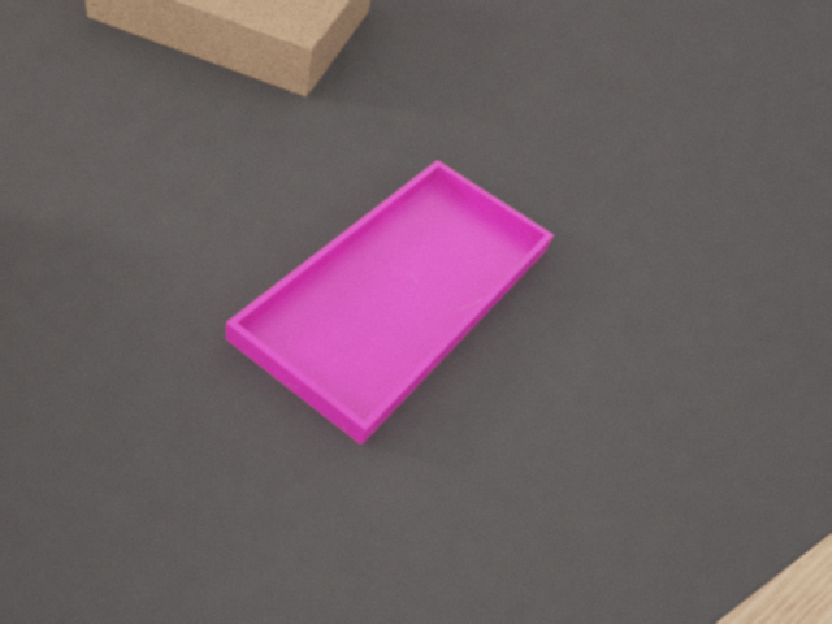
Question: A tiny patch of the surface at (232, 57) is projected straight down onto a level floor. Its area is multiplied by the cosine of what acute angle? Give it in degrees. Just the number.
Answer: 90

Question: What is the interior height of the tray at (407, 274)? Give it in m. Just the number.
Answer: 0.009

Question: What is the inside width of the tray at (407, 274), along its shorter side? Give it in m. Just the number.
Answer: 0.074

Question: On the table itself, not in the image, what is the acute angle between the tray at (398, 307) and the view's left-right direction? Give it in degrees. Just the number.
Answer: 54

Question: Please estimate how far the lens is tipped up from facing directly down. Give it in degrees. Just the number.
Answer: 41

